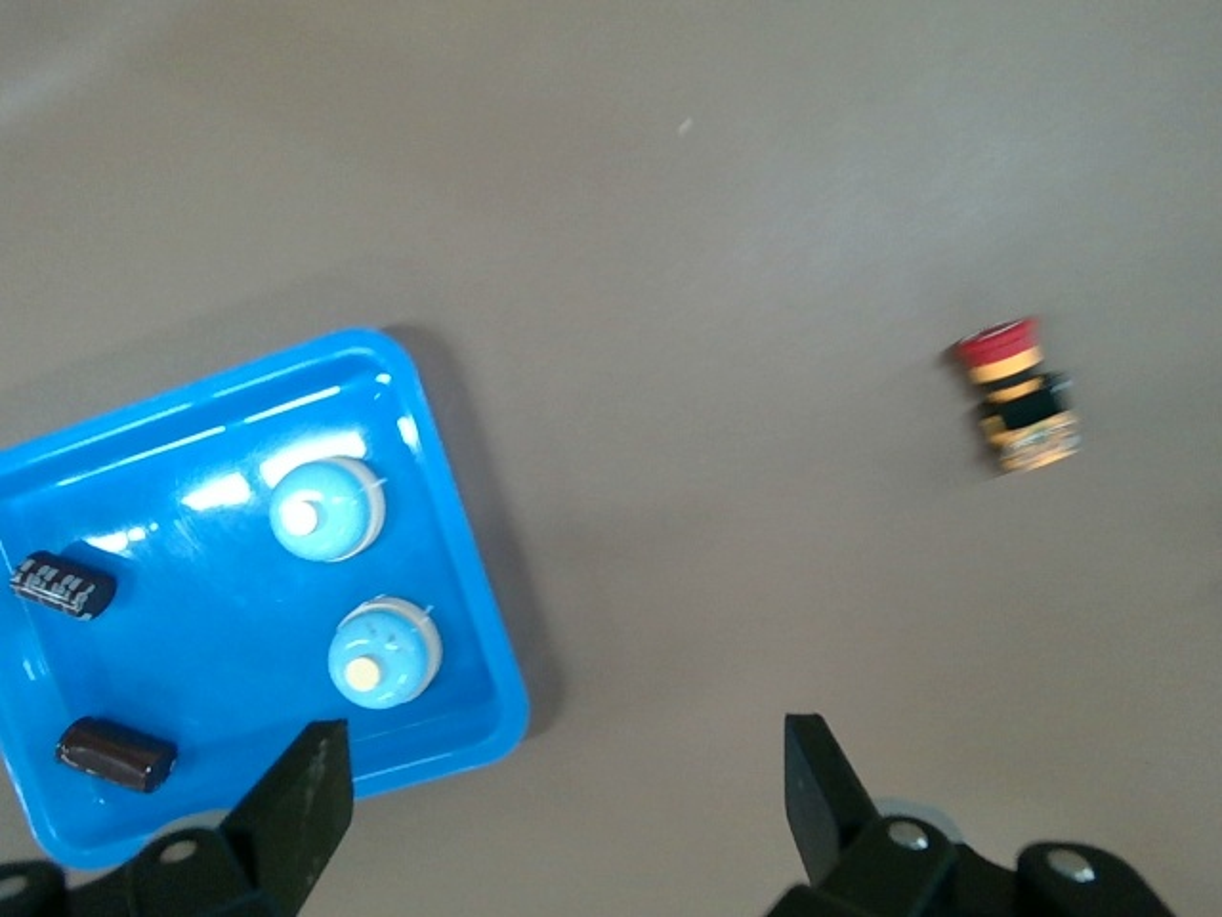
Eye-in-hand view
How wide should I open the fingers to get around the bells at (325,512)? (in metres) 0.063 metres
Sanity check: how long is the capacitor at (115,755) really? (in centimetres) About 6.7 centimetres, I think.
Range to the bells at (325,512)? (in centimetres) Maybe 41.7 centimetres.
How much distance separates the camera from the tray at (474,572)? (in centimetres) I'd estimate 42.1 centimetres.
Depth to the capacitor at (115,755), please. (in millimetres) 452 millimetres from the camera.
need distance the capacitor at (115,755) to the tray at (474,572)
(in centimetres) About 26.0 centimetres, straight-line.
